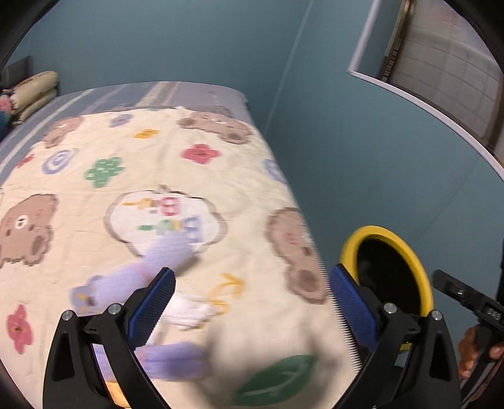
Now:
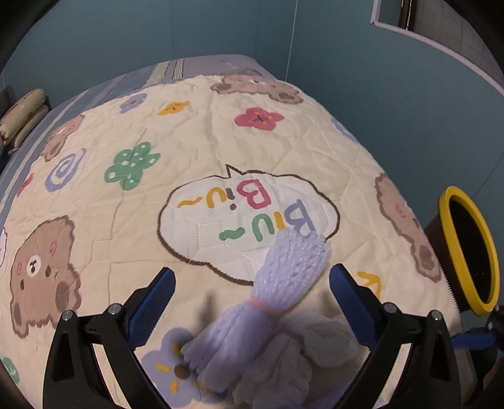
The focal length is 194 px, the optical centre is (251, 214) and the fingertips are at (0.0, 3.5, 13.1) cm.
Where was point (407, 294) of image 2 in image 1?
[265, 303]
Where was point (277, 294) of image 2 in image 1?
[149, 264]
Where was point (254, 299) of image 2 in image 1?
[137, 263]
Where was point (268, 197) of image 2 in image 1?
[177, 210]
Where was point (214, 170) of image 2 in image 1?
[151, 186]
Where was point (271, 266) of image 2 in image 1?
[154, 249]
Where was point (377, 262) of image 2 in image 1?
[247, 271]
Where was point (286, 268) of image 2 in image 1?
[161, 251]
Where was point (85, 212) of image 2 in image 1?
[66, 195]
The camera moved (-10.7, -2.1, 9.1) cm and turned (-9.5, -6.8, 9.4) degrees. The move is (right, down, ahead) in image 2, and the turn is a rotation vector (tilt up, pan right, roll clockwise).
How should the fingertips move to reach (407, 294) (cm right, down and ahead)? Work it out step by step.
Same point in image 1: (265, 303)
Lens distortion: too large to triangulate
Depth ≈ 14.9 cm
Right of the camera ≈ 17.3 cm
Down from the camera ≈ 8.9 cm
From the fingertips = (right, down, depth) − fingertips = (17.3, 8.9, 14.9) − (0.0, 3.5, 13.1) = (17.3, 5.4, 1.8) cm
Between the fingers? no
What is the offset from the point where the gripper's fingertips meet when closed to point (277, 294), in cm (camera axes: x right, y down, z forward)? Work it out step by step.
Same point in image 1: (149, 264)
Lens distortion: too large to triangulate
Depth ≈ 13.7 cm
Right of the camera ≈ 2.0 cm
Down from the camera ≈ 6.1 cm
From the fingertips = (right, down, depth) − fingertips = (2.0, 6.1, 13.7) − (0.0, 3.5, 13.1) = (2.0, 2.6, 0.6) cm
Between the fingers? no
